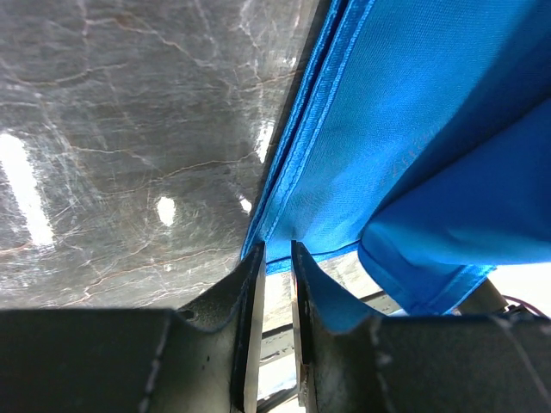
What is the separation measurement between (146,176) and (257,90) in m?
0.038

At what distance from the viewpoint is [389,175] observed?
15.0 cm

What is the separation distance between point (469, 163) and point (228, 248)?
11.2 centimetres

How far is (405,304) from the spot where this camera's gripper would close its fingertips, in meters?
0.084

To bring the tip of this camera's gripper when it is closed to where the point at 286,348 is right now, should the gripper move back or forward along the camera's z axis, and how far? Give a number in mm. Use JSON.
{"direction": "forward", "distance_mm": 225}

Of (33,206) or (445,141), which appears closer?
(33,206)

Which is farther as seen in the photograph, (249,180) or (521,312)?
(521,312)

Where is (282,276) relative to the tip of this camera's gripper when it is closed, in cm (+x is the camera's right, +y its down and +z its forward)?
(0.3, 2.1, 4.9)

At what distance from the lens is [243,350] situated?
69 millimetres

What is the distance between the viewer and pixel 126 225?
0.341 ft

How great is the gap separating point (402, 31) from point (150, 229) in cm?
9.4

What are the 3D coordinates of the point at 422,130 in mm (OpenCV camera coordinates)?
(55, -30, 131)

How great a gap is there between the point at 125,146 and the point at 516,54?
13.1 centimetres

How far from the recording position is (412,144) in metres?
0.137

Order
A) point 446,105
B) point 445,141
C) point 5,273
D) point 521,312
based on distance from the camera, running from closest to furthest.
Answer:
point 5,273
point 446,105
point 445,141
point 521,312

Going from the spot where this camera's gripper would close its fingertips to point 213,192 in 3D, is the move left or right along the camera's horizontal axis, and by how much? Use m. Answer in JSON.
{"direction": "left", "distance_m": 0.020}

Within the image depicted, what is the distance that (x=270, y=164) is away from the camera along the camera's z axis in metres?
0.110

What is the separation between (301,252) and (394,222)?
63 mm

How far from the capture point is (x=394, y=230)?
0.563 ft

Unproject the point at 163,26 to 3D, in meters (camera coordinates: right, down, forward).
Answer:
(-0.022, -0.034, 0.063)

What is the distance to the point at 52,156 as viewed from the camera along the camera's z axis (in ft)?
0.245

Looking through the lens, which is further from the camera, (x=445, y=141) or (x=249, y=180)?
(x=445, y=141)

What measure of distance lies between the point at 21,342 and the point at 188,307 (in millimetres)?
50

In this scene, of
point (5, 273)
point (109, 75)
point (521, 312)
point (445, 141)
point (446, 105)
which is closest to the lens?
point (109, 75)

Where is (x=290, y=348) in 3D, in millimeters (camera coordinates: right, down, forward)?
(12, 158, 381)

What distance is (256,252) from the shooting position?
131 mm

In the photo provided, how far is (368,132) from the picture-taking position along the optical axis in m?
0.117
